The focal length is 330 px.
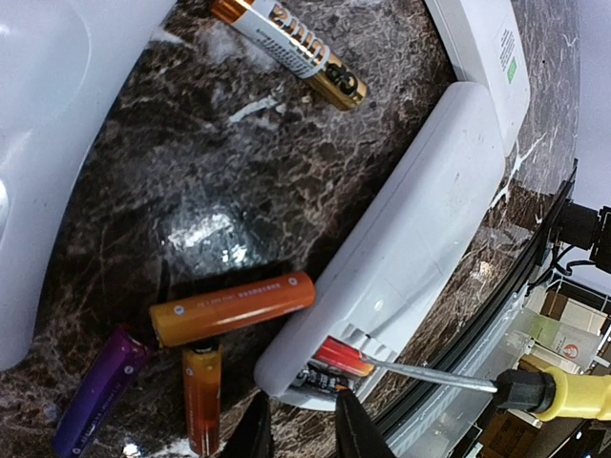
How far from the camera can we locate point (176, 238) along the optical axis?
6.9cm

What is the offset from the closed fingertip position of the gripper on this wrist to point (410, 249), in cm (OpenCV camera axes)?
(3.2, -4.8, 0.3)

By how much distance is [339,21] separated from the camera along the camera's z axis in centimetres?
7.6

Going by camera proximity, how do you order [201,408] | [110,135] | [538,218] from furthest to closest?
[538,218] > [201,408] > [110,135]

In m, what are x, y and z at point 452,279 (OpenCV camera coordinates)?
(0.088, 0.028, 0.171)

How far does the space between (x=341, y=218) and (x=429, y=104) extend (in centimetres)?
5.8

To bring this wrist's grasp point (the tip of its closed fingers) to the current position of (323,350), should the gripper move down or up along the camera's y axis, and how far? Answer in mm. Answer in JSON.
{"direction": "up", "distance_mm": 19}

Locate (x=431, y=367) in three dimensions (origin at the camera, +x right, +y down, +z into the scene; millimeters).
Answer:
(94, 97, 203)

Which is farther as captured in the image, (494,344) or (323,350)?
(494,344)

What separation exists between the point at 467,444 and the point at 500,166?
710 millimetres

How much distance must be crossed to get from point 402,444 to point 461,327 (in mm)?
116

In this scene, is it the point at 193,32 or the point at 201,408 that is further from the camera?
the point at 201,408

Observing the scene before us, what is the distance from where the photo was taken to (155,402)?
0.078 metres

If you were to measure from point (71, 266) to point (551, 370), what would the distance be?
0.139m

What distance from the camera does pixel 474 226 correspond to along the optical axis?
0.122 meters

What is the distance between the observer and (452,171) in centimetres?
9.6

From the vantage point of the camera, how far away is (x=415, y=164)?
93 mm

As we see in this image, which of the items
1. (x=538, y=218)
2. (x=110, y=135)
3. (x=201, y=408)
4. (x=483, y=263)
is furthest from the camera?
(x=538, y=218)

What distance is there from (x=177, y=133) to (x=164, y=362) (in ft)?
0.188

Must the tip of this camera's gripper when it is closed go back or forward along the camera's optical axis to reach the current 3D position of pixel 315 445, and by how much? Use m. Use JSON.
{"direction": "forward", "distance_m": 0.048}

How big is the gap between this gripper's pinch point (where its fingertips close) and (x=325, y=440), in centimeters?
7.7

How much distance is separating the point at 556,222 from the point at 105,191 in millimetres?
490

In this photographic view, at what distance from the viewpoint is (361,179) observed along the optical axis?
0.326 ft

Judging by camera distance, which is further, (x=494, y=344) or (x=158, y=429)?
(x=494, y=344)

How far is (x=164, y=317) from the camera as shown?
6.5 centimetres

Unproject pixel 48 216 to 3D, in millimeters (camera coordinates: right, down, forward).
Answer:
(-38, -2, 40)

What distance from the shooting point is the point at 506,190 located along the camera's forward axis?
0.635 ft
